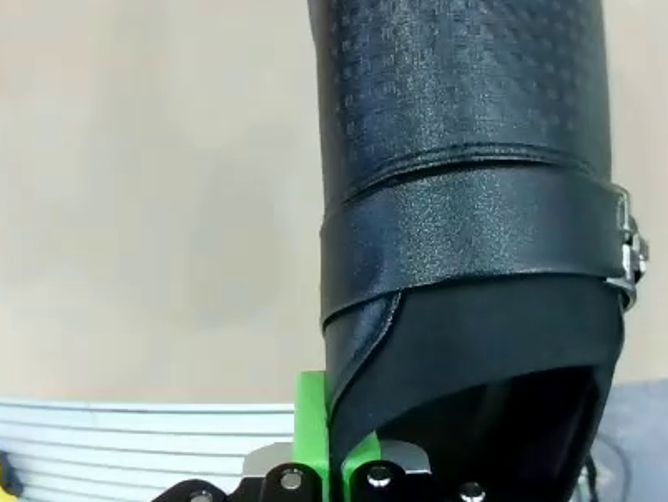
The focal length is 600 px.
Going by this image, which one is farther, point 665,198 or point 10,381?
point 10,381

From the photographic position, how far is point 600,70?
4.50 inches

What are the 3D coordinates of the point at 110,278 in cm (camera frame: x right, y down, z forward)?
(-15.9, 2.0, 41.1)

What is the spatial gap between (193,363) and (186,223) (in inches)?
4.26

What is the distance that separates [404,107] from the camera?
11.0cm

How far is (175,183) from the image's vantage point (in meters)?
0.370

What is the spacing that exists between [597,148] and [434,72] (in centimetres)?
3.6

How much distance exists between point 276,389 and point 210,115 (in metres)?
0.193

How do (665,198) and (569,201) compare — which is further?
(665,198)

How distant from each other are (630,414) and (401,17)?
5.012ft

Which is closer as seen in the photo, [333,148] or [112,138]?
[333,148]

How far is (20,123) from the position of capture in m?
0.378

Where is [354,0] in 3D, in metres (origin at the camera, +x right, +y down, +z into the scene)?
(0.004, -0.052, 0.118)

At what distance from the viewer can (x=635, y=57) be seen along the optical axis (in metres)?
0.282

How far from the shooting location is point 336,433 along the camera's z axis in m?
0.113

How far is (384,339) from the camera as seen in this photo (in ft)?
0.348

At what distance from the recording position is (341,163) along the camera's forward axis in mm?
120
